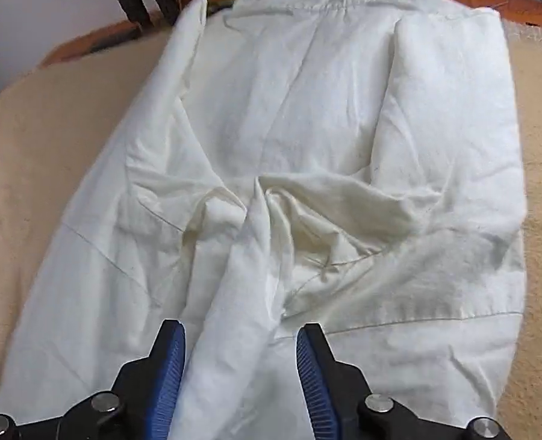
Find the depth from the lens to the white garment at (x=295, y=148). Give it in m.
0.179m
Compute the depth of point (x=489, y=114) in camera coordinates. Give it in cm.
16.0cm
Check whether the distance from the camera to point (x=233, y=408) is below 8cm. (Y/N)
N
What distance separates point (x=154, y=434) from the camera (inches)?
2.6in
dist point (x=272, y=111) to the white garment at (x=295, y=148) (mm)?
36mm
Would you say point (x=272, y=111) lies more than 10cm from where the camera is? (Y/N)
Y
